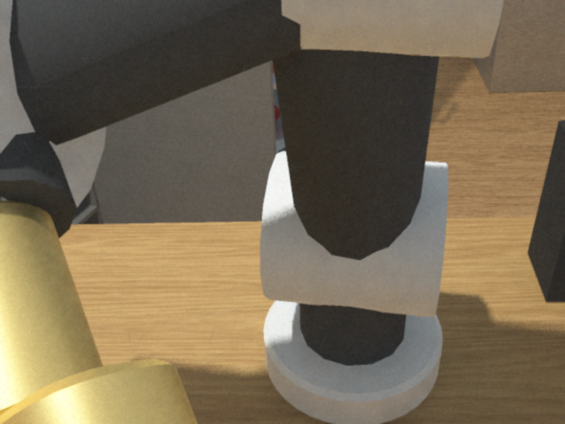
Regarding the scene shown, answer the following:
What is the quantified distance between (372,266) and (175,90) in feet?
0.640

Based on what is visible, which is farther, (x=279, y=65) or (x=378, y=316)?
(x=378, y=316)

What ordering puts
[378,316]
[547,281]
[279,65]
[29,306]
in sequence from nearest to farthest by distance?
1. [29,306]
2. [279,65]
3. [378,316]
4. [547,281]

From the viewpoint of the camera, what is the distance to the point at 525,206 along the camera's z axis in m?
1.851

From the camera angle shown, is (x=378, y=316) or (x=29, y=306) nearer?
(x=29, y=306)

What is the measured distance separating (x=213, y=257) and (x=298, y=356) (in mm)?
178

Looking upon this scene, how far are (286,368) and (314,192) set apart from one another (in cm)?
17.0

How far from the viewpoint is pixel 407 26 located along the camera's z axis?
0.805 feet

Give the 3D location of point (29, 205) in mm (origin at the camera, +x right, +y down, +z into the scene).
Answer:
(-93, -2, 251)

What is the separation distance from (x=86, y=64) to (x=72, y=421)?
0.414 feet

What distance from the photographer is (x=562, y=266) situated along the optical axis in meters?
0.556

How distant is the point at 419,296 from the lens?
422 millimetres

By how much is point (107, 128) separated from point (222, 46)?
109.4cm

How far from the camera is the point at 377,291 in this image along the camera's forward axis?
0.426 m

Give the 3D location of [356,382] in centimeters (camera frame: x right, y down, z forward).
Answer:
(5.2, 11.9, 47.6)

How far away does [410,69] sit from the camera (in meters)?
0.293

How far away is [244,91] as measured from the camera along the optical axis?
117.1 cm

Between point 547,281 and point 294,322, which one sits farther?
point 547,281

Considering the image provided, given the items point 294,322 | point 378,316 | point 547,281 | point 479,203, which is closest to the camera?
point 378,316

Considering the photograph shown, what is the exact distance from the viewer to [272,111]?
1.182 metres

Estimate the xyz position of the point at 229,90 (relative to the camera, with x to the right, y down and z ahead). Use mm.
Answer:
(-93, -210, 1178)

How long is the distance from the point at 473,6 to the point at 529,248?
0.438m

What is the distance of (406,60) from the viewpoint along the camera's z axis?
0.286 metres
